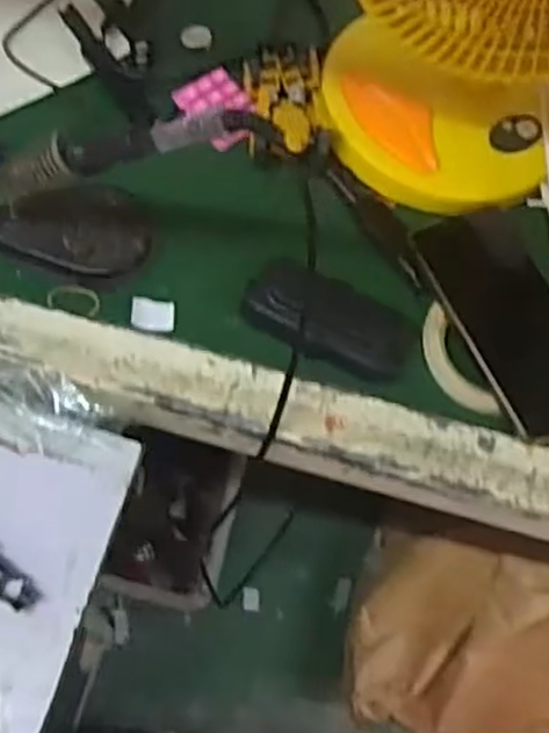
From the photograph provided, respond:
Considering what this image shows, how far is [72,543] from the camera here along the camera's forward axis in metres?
0.50

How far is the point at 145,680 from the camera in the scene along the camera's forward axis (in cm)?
109.4

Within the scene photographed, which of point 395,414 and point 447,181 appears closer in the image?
point 395,414

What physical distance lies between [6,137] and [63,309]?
6.00 inches

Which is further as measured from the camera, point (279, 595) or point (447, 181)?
point (279, 595)

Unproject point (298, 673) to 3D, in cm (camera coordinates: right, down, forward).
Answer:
(2.9, 40.5, 111.5)

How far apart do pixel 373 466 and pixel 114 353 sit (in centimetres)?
17.8

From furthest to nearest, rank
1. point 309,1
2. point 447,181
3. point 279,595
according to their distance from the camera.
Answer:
point 279,595
point 309,1
point 447,181

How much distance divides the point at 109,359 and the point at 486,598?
61.8cm

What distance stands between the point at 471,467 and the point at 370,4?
0.28 metres

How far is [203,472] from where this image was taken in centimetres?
105.6

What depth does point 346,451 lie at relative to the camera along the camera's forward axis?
0.52 meters

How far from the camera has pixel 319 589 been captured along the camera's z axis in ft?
3.86

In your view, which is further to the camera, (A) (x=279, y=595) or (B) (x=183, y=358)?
(A) (x=279, y=595)

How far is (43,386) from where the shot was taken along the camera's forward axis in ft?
1.69

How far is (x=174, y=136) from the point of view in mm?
426

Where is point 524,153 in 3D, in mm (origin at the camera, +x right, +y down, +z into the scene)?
(180, -155, 614)

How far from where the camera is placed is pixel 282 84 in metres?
0.62

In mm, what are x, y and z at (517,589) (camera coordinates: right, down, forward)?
(253, 234, 902)

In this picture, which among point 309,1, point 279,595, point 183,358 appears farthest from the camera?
point 279,595

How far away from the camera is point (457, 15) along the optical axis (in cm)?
48.4

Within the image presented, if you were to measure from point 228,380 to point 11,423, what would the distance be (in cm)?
14.0

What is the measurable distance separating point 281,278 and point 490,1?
20.5 centimetres
